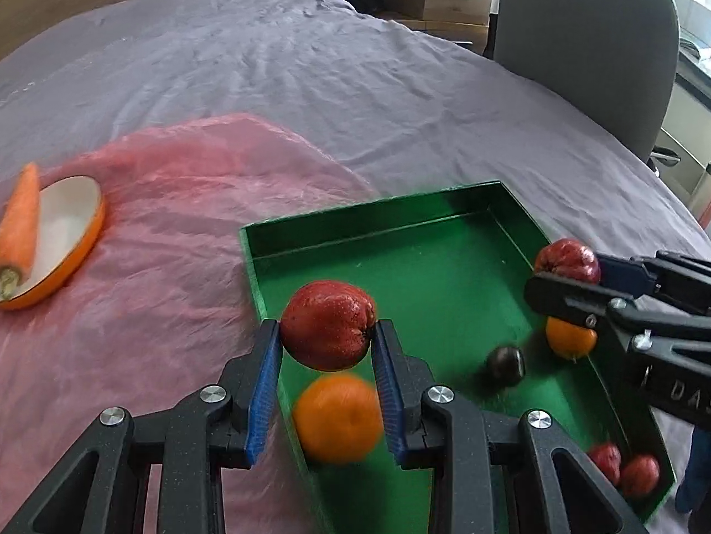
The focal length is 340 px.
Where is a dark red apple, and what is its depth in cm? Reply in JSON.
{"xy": [328, 325], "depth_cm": 10.7}
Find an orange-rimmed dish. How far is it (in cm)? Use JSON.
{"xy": [62, 251], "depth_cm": 24.2}
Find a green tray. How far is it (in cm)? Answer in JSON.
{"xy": [378, 217], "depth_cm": 24.9}
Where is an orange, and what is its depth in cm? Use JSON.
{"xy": [337, 417], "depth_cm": 13.7}
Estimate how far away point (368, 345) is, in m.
0.112
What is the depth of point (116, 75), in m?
0.540
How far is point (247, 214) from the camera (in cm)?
26.4
